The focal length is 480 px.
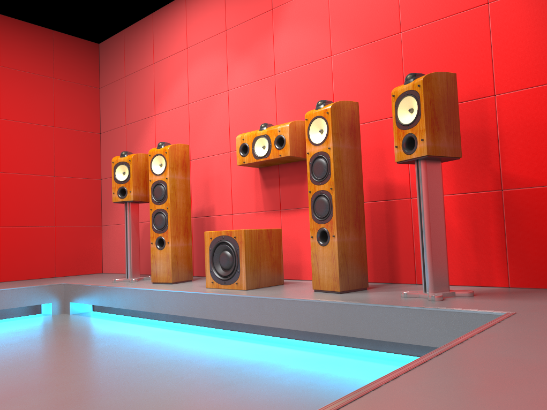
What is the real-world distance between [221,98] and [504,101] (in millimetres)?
2184

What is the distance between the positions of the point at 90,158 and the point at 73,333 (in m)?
2.51

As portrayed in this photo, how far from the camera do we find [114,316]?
3.66m

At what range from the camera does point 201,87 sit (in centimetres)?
405

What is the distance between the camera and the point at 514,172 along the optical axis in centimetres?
242

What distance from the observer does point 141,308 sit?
10.4 ft

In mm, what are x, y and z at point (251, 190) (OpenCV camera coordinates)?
(-168, -113, 3631)

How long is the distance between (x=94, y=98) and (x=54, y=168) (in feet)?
2.98

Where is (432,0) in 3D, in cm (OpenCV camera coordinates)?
(91, -117, 273)

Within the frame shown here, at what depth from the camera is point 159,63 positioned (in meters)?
4.45

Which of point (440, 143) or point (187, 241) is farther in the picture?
point (187, 241)

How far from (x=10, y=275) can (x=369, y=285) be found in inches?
132

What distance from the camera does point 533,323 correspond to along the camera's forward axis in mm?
1501

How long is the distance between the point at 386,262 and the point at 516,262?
0.73 metres

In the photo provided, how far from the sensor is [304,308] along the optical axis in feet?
7.50

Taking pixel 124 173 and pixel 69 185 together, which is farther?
pixel 69 185

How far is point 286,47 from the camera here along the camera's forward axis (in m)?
3.44

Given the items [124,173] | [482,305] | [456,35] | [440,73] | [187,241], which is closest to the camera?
[482,305]

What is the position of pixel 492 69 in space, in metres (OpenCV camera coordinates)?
(1.15, -0.71, 2.50)

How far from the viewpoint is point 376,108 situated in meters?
2.94

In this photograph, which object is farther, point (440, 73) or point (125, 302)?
point (125, 302)

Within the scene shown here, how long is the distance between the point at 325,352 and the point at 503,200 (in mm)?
1203

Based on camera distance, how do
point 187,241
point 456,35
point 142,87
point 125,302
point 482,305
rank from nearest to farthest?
point 482,305 → point 456,35 → point 125,302 → point 187,241 → point 142,87
